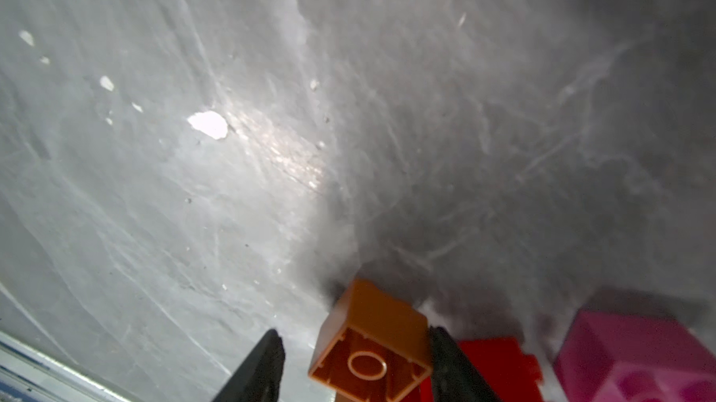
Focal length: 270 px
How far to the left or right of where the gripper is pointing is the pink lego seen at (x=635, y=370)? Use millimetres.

Seen from the wrist camera, the pink lego seen at (x=635, y=370) is offset from the fingertips by 83 mm right.

